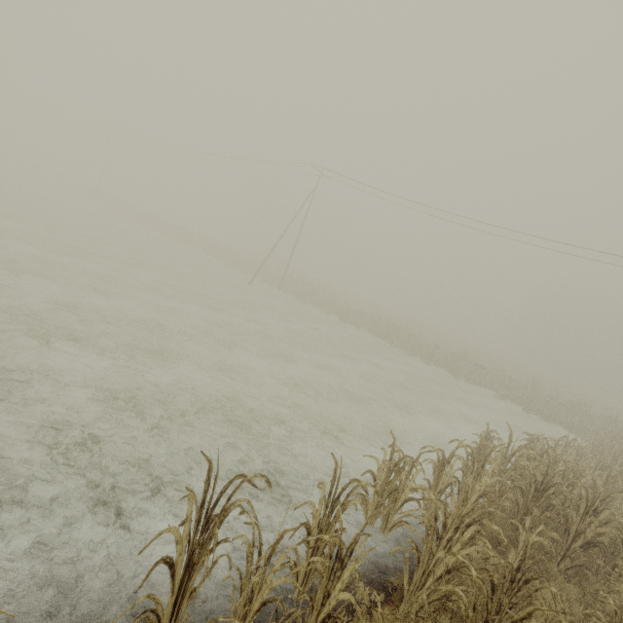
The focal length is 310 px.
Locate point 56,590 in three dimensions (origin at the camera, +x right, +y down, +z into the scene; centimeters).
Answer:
(-255, 280, 312)

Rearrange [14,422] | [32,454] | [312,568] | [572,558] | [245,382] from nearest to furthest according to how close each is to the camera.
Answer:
[312,568] → [32,454] → [14,422] → [572,558] → [245,382]

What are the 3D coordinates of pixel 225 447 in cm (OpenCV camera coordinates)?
(-177, 279, 640)

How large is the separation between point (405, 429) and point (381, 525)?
6.20 metres

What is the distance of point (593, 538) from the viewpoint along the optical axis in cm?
570

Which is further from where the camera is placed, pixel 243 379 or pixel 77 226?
pixel 77 226

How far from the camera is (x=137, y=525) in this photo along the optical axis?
4.11 m

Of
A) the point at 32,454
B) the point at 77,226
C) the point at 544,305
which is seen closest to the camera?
the point at 32,454

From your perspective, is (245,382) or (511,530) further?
(245,382)

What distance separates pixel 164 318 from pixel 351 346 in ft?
44.8

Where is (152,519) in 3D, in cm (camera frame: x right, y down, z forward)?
(-218, 284, 426)

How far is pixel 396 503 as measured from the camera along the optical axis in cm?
518

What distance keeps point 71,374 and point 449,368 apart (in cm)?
2383

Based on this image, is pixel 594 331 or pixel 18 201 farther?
pixel 594 331

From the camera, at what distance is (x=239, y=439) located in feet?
22.5

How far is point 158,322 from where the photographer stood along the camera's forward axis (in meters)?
11.7

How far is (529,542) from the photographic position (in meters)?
3.79

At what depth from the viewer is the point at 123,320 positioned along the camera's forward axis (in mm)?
10555

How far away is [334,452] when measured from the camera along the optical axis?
779 centimetres
